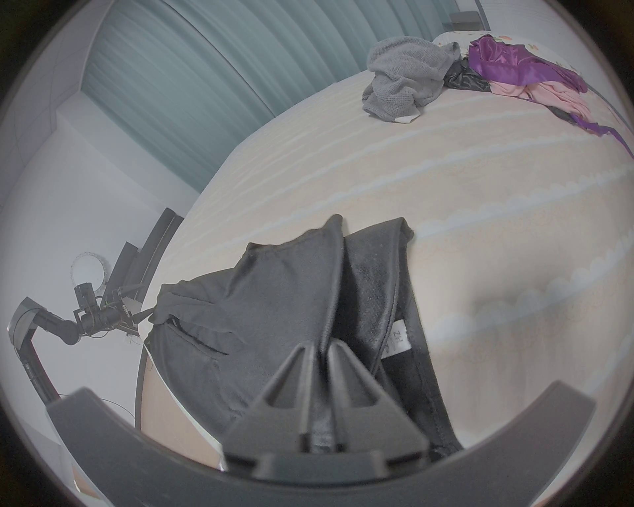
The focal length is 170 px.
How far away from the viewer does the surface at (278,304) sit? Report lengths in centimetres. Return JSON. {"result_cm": 16.1}
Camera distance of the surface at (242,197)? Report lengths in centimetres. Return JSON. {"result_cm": 37.8}
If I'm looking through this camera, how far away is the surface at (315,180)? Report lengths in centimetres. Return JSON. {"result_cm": 24.0}
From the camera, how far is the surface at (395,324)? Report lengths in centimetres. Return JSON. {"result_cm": 10.7}
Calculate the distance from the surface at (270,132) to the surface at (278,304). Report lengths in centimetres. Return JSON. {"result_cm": 81.5}
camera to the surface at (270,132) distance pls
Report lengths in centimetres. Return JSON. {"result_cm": 67.4}
